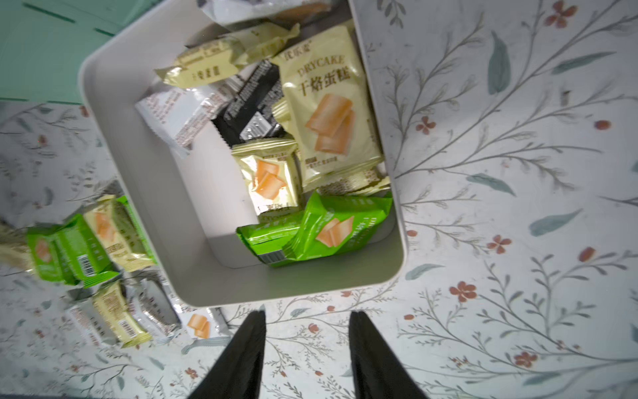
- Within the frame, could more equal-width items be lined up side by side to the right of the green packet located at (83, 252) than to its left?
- yes
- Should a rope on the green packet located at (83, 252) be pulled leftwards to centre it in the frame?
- no
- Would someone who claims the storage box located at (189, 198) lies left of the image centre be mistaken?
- no
